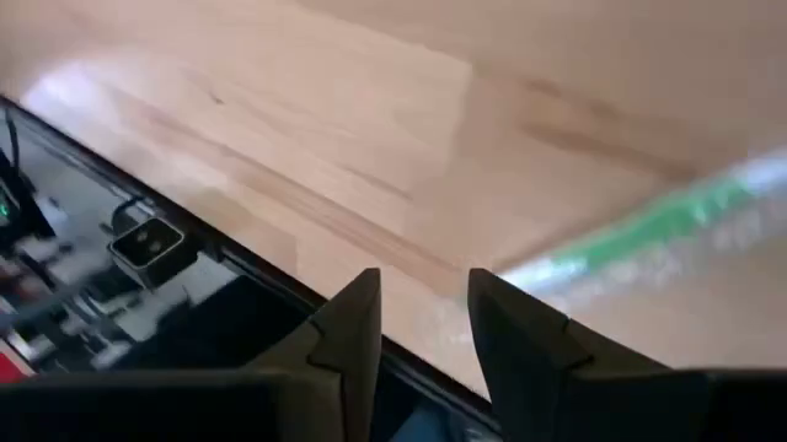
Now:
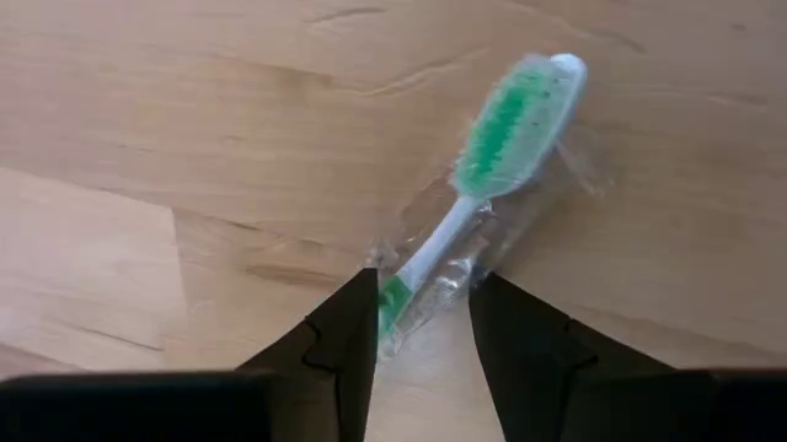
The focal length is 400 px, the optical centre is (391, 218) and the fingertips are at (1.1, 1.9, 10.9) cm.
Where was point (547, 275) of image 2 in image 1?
out of view
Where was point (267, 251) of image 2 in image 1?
[553, 112]
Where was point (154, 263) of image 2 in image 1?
[433, 114]
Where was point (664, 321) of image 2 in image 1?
out of view
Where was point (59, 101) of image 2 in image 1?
out of view
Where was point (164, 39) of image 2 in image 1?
out of view
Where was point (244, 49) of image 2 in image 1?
out of view
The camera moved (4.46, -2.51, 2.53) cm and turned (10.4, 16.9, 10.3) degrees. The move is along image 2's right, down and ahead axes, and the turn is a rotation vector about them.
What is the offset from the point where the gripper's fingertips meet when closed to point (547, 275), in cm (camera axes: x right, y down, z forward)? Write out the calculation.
Match in image 1: out of view, so can't triangulate
Depth ≈ 10.1 cm
Right of the camera = (x - centre x) · depth / focal length = (547 - 391) · 10.1 / 400 = 3.9 cm
Down from the camera = (y - centre y) · depth / focal length = (275 - 218) · 10.1 / 400 = 1.4 cm
Offset = (right, down, depth) - fingertips = (3.9, 1.4, 10.1) - (1.1, 1.9, 10.9) = (2.8, -0.5, -0.8) cm
Between the fingers? maybe
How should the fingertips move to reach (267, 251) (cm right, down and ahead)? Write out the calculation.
Match in image 1: (553, 112)
Lens distortion: small
With the camera's turn undone = (553, 112) rotated by (-10.4, -16.9, -10.3) degrees = (411, 177)
Disparity in x = 411 - 267 = 144 px
Pixels from centre = 411 - 391 = 20 px
Depth = (focal length · move right - pixels from centre · move ahead) / disparity = (400 · 4.46 - 20 · 2.53) / 144 = (1784 - 50.6) / 144 = 1733.4 / 144 = 12.0 cm
Right of the camera = (x - centre x) · depth / focal length = (267 - 391) · 12.0 / 400 = -3.7 cm
Down from the camera = (y - centre y) · depth / focal length = (251 - 218) · 12.0 / 400 = 1.0 cm
Offset = (right, down, depth) - fingertips = (-3.7, 1.0, 12.0) - (1.1, 1.9, 10.9) = (-4.8, -0.9, 1.1) cm
Between the fingers? maybe
